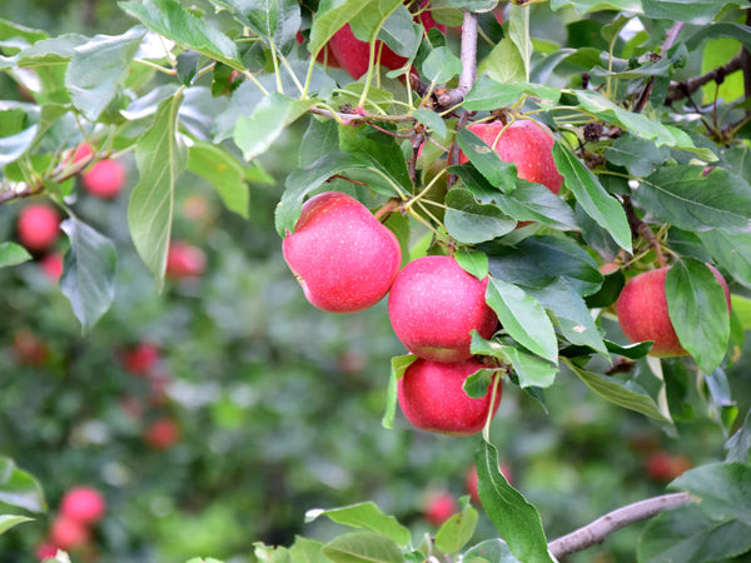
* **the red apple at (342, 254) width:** 7.2cm.
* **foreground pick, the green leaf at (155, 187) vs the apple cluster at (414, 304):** The apple cluster.
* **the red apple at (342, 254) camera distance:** 74.5cm.
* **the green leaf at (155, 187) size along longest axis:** 12.5cm.
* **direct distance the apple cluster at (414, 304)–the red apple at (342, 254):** 5.1cm.
